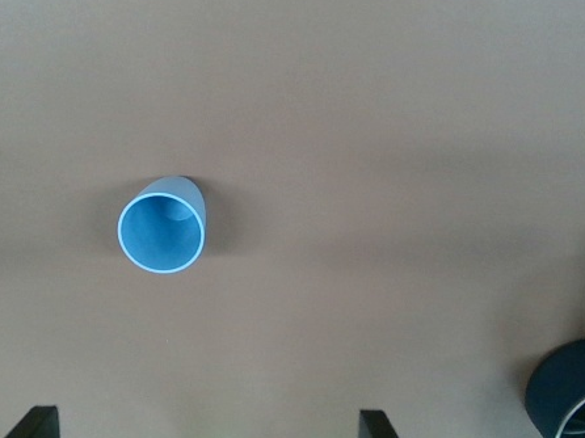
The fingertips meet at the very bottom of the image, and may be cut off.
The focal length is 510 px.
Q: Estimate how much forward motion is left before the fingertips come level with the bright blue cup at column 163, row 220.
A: 15.0 in more.
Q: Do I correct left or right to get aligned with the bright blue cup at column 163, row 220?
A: Looks like left.
